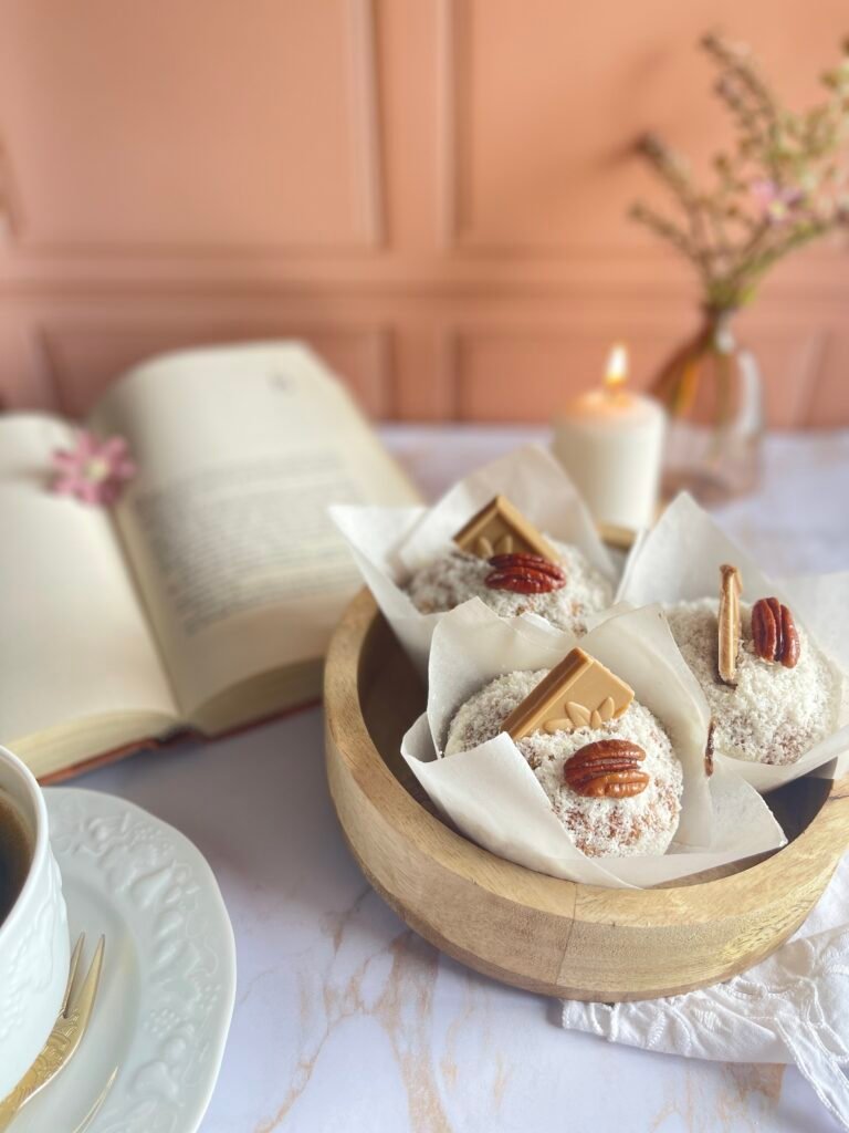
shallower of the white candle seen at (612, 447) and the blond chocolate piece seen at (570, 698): blond chocolate piece
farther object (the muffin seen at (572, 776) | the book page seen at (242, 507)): book page
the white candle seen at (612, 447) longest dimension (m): 0.08
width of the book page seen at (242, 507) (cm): 14
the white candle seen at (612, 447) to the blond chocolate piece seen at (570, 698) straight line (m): 0.20
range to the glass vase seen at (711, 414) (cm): 57
